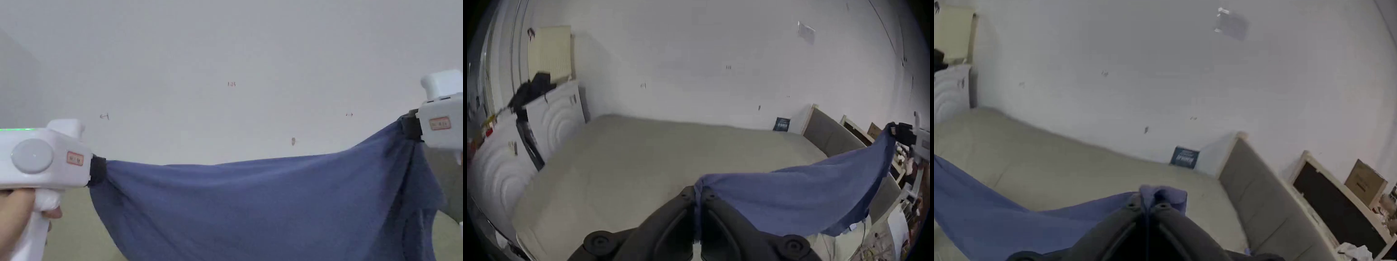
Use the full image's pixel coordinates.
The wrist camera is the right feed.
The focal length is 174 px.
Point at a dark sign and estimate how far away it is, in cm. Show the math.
Location: (1183, 156)
Edges: (1172, 155), (1197, 161)
Size in pixels = √((1197 - 1172)² + (161 - 155)²) = 26 px
Real size ≈ 18.5 cm
Depth = focal length × real size / size in pixels = 174 × 18.5 / 26 = 123.8 cm
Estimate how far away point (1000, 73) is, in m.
1.014
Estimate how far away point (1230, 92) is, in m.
1.038
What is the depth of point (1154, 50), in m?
0.972
